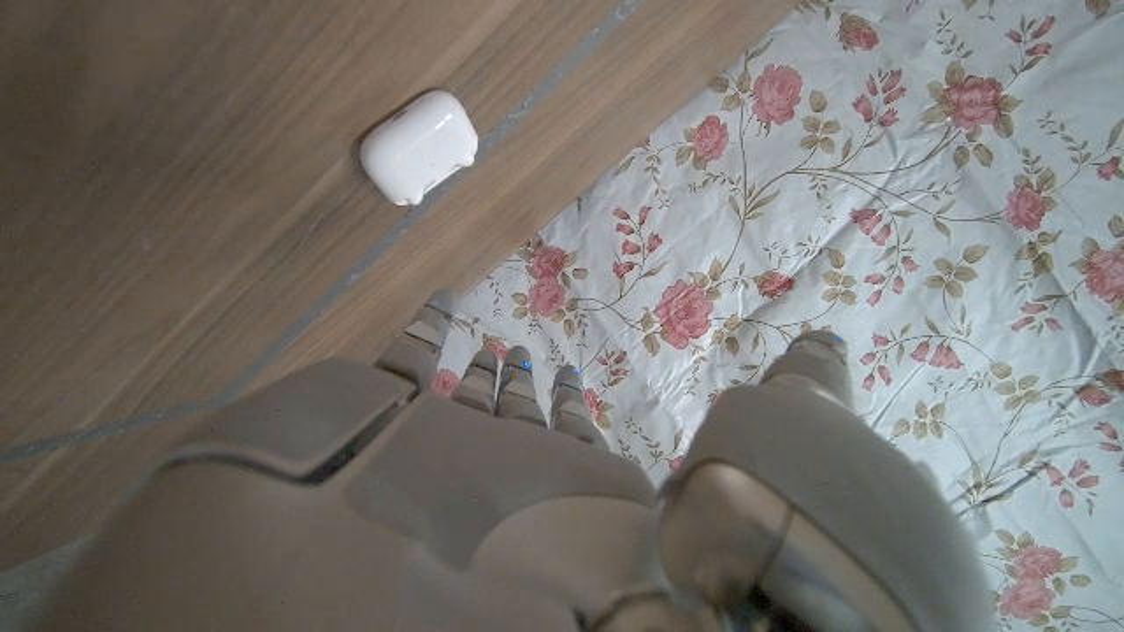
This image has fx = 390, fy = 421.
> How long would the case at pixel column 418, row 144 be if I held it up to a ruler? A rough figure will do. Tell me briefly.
Roughly 6 cm at its longest.
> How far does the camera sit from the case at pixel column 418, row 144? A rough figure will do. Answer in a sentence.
The depth is 20 cm.
